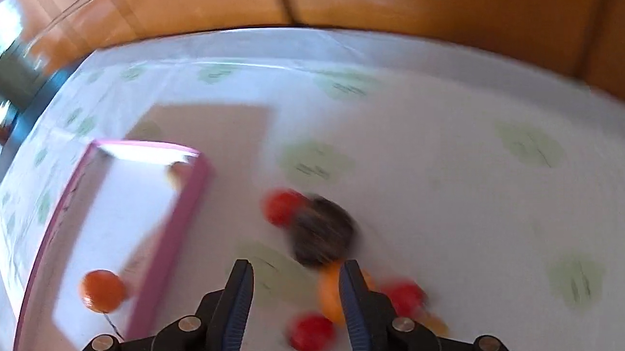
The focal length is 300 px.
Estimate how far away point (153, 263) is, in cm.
20.1
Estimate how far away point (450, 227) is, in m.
0.18
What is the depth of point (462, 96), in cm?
23.0
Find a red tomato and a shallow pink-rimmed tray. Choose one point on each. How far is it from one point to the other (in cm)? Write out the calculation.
Red tomato: pixel (281, 205), depth ≈ 20.4 cm
Shallow pink-rimmed tray: pixel (121, 218), depth ≈ 25.9 cm
Offset across the image ≈ 16.6 cm
Depth offset = 25.9 − 20.4 = 5.5 cm
Total distance = √(offset across the image² + depth offset²) = √(16.6² + 5.5²) = 17.5 cm
